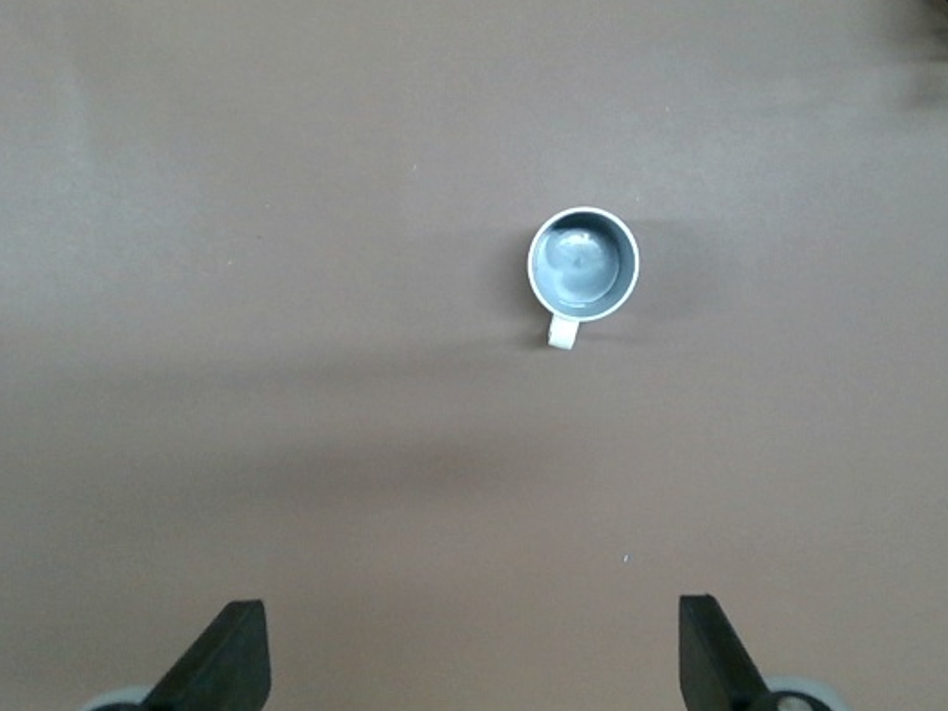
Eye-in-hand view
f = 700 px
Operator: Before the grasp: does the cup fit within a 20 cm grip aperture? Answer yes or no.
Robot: yes
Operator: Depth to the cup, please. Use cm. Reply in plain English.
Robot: The range from the camera to the cup is 60.8 cm.
